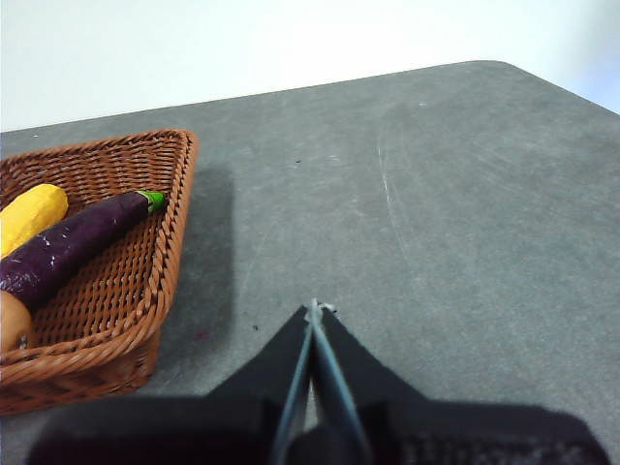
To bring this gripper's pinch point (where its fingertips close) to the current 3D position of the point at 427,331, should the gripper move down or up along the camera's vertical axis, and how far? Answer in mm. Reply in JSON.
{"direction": "down", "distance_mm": 33}

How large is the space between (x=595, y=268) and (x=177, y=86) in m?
0.604

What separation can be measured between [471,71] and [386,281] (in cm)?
53.5

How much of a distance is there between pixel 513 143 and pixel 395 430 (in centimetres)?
47.8

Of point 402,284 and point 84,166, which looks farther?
point 84,166

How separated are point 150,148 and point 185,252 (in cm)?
12.2

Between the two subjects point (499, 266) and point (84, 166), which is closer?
point (499, 266)

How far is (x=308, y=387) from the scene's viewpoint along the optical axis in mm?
112

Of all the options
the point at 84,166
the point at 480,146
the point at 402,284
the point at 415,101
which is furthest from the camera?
the point at 415,101

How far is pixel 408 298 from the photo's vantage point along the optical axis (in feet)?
0.980

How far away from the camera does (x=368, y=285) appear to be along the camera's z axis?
31.4 cm

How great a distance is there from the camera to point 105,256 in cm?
35.4

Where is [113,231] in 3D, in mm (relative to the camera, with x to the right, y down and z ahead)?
(-160, 0, 344)

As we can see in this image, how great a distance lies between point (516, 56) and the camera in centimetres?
70.5

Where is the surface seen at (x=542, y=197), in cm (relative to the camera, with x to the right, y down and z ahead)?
(19.5, -3.0, 38.1)

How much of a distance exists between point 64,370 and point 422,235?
26.1 centimetres

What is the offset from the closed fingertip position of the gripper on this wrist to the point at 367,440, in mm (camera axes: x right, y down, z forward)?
(7, 2, -56)

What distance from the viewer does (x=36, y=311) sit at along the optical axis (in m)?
0.285

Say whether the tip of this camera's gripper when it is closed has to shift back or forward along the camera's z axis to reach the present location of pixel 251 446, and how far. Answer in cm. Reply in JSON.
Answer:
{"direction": "back", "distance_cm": 7.0}

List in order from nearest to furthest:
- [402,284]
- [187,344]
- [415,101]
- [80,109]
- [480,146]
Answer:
1. [187,344]
2. [402,284]
3. [480,146]
4. [415,101]
5. [80,109]

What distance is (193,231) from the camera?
400mm

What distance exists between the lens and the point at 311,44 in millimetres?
662

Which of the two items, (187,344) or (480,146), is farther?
(480,146)

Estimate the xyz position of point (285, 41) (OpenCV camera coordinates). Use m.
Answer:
(-0.048, -0.284, 0.655)

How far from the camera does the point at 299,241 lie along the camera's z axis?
14.50 inches

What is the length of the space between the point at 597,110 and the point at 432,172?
0.789ft

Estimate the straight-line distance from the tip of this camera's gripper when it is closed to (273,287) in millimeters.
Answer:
204
